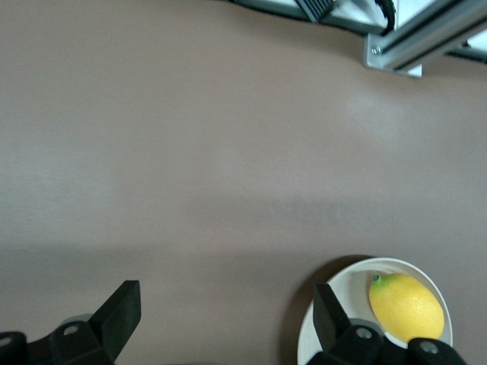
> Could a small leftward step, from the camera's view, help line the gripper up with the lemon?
no
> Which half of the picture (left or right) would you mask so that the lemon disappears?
right
